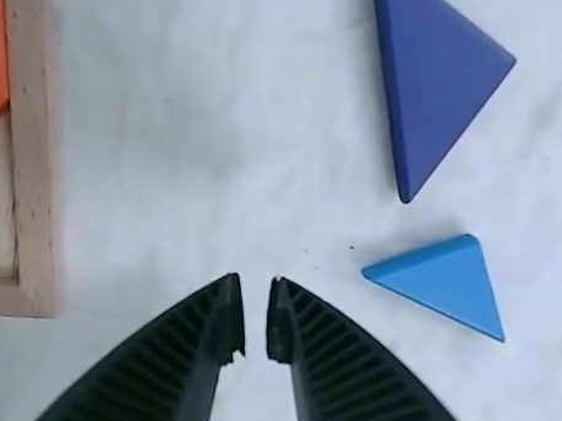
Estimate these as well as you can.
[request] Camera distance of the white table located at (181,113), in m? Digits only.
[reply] 0.156
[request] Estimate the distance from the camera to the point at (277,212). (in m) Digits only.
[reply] 0.163
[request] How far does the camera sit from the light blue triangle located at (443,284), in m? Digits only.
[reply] 0.160
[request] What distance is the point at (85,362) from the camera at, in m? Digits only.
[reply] 0.171
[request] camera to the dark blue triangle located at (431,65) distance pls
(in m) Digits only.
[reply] 0.149
